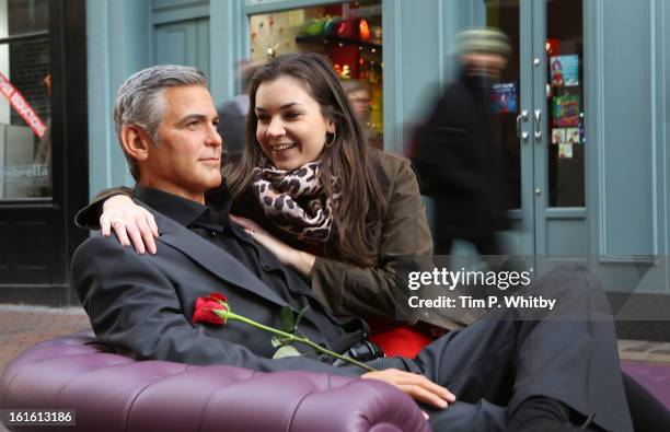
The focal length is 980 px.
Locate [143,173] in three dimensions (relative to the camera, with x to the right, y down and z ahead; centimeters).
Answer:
(-57, -13, 294)

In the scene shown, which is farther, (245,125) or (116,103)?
(245,125)

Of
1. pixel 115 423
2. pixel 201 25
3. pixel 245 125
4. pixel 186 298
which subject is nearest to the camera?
pixel 115 423

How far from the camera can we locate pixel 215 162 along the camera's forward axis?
9.51 feet

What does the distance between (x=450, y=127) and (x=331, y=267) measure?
8.06 feet

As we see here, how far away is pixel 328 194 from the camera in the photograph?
9.93 feet

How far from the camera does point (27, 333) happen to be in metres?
8.03

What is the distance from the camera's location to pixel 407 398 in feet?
6.63

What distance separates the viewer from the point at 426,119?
5.39 metres

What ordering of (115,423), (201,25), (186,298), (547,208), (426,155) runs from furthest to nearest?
(201,25), (547,208), (426,155), (186,298), (115,423)

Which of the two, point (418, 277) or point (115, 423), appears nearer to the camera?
point (115, 423)

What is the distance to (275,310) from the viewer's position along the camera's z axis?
2779 millimetres

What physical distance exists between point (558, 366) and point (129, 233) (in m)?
1.16

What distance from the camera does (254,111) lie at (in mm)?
3242

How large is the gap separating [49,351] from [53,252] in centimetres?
771

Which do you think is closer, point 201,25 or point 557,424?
point 557,424

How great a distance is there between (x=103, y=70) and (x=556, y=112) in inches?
181

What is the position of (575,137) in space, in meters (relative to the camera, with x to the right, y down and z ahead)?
(1.84, -0.60, 7.48)

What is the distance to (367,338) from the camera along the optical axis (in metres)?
3.02

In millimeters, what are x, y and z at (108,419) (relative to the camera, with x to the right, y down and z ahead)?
(-483, 435, 2090)

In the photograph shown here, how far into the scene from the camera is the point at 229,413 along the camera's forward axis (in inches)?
76.2

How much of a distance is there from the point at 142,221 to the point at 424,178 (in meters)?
2.78

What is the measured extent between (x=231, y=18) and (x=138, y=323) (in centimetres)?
710
